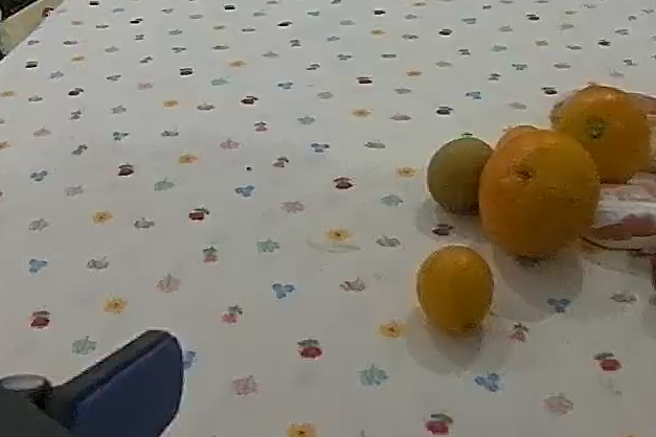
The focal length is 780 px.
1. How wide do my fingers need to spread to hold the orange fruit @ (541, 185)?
41mm
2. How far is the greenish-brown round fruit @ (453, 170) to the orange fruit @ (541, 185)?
41mm
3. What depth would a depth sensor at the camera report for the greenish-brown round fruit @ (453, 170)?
283mm
